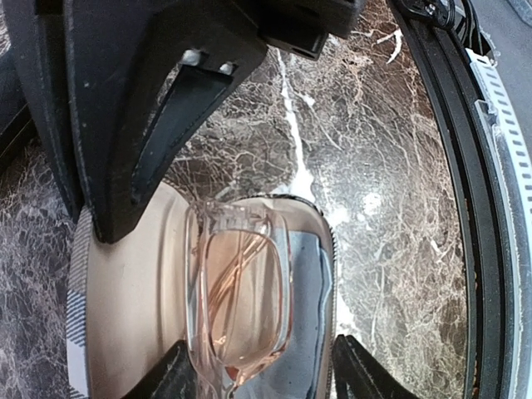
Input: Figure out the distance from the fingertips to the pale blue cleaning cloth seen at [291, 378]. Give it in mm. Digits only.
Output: 18
